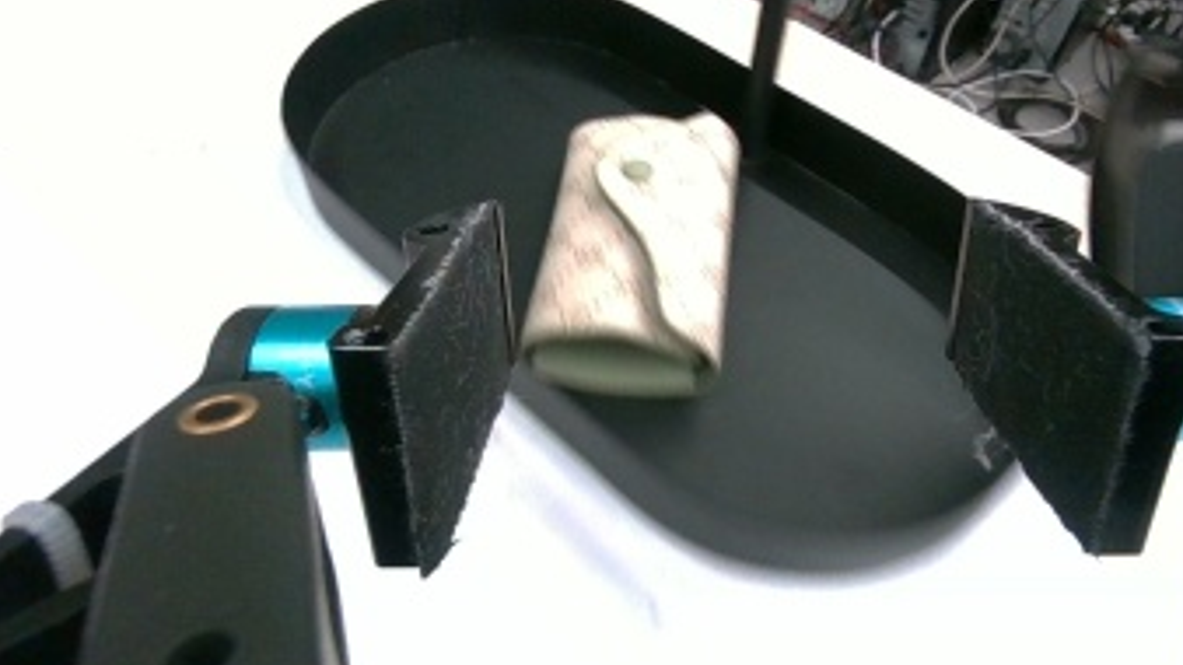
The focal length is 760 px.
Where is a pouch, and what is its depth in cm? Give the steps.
Pixel: (638, 253)
Edge pixels: (548, 244), (729, 260)
Apparent span = sqrt((729 - 548)**2 + (260 - 244)**2) = 182 px
Physical span ~ 5.7 cm
Distance from the camera = focal length * physical span / apparent span = 760 * 5.7 / 182 = 23.8 cm
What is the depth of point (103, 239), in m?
0.258
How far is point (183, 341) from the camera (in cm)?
23.5
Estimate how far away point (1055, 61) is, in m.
1.522
